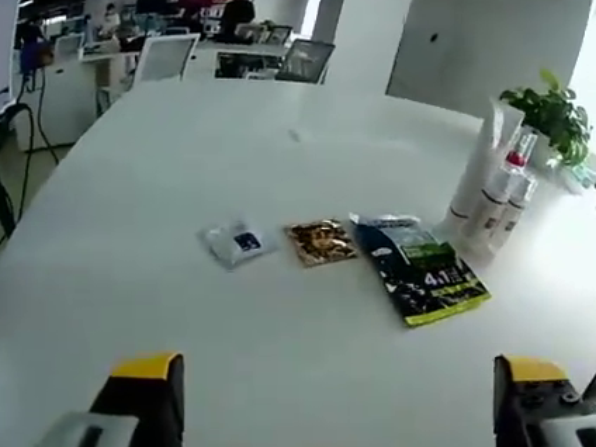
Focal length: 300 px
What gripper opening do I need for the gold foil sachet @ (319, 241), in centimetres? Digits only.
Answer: 6.3
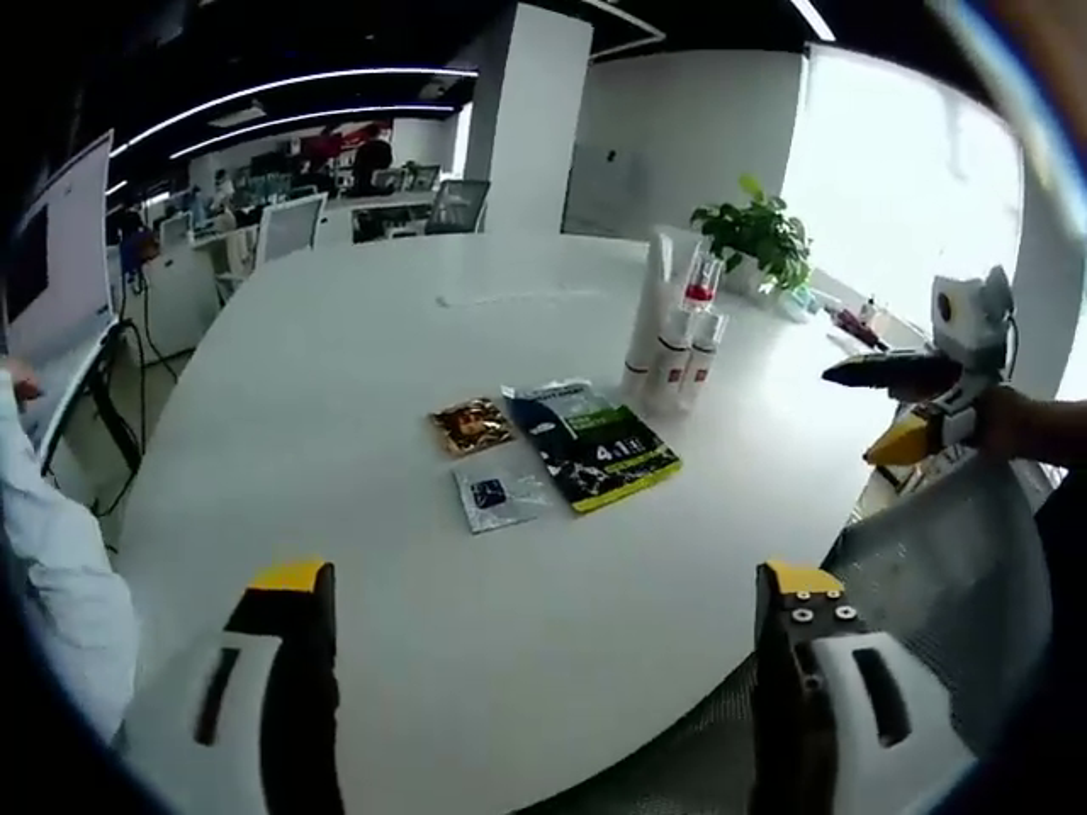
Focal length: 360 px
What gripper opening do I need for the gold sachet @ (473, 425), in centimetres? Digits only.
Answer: 5.9
